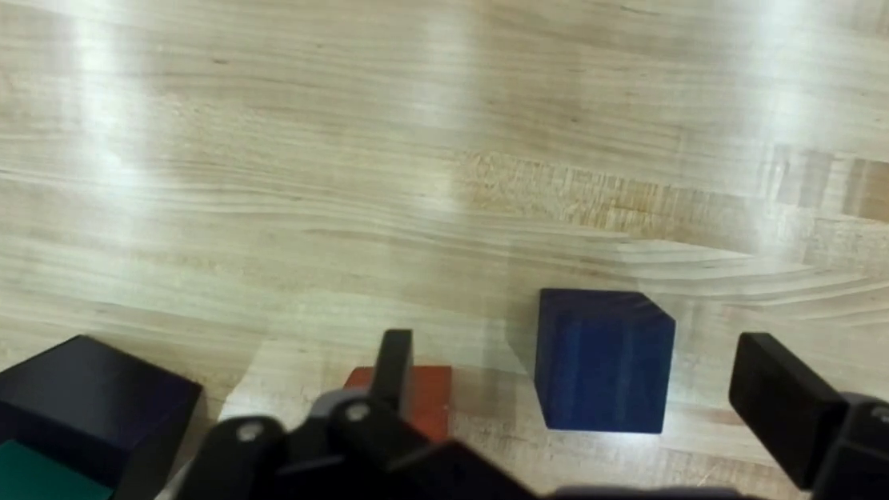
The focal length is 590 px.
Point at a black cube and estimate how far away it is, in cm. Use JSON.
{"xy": [87, 405], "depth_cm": 25.1}
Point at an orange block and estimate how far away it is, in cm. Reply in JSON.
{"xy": [432, 377], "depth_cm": 28.5}
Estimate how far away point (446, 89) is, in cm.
26.7
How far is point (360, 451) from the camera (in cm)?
10.2
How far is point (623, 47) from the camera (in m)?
0.261
